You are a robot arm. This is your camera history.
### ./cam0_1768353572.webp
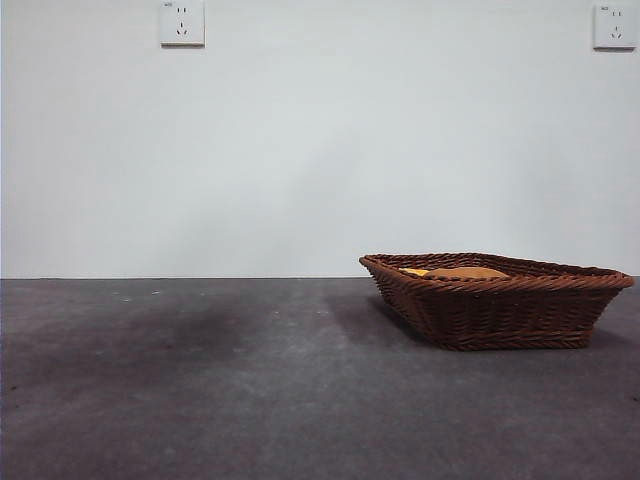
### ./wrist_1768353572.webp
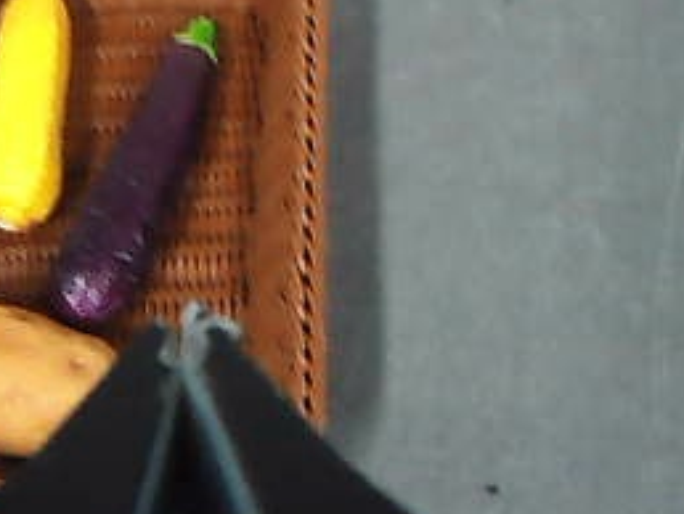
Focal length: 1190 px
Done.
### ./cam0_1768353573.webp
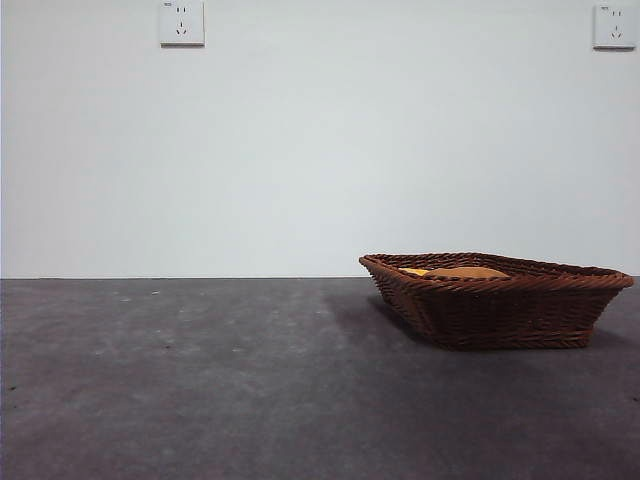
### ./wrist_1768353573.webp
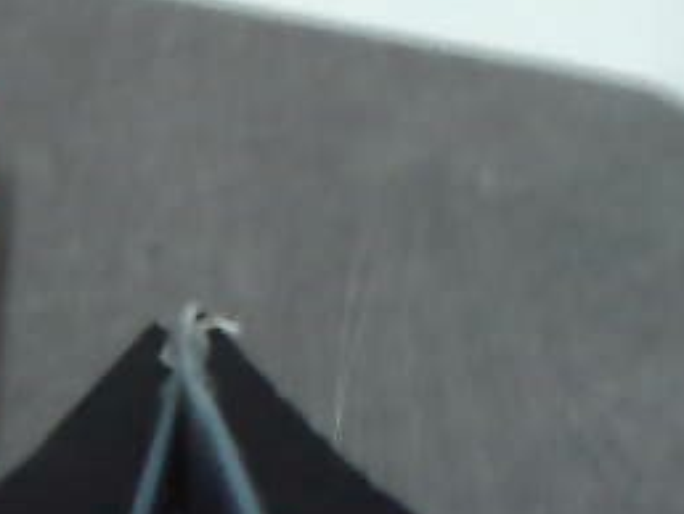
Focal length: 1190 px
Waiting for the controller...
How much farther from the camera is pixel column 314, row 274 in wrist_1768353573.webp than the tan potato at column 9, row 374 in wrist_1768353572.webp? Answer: 4.0 inches
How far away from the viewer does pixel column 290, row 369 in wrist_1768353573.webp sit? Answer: 19.8 inches
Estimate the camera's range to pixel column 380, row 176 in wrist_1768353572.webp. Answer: 22.4 inches
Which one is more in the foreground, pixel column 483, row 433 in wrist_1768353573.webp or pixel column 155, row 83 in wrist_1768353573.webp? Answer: Pixel column 483, row 433 in wrist_1768353573.webp
